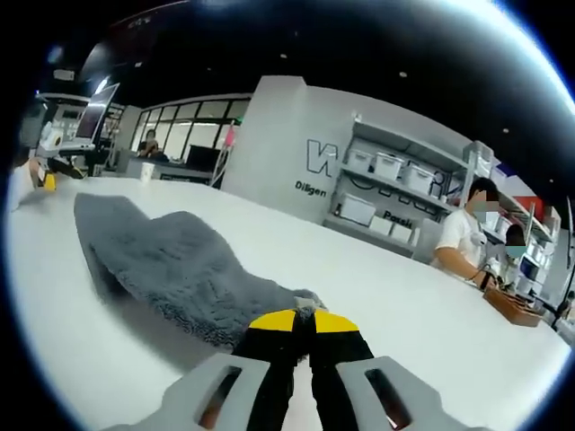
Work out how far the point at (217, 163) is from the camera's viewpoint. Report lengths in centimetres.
260.2 cm.
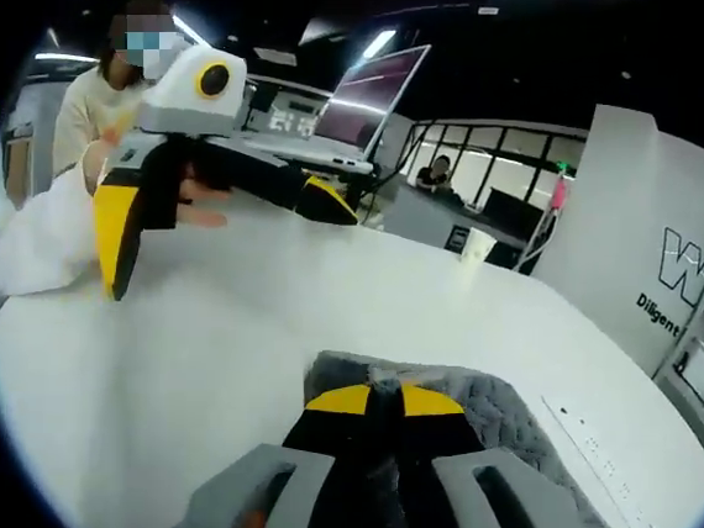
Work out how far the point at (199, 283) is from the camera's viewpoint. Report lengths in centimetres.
21.6 cm.
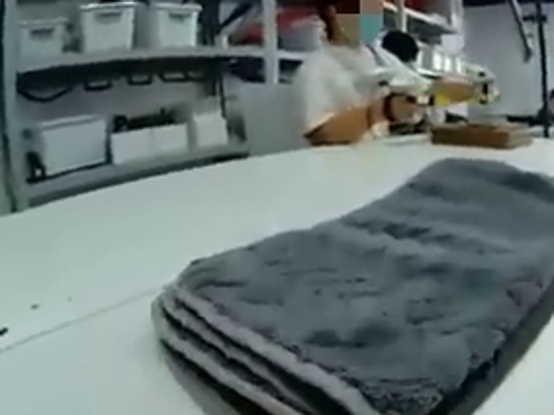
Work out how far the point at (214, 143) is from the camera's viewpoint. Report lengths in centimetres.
252.7 cm.
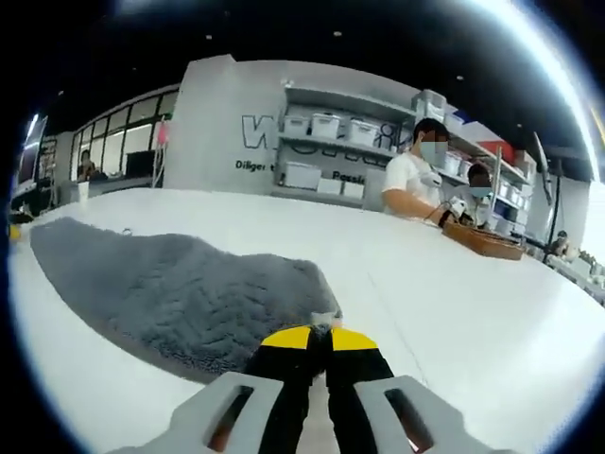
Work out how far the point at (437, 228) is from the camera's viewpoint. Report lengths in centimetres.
81.1 cm.
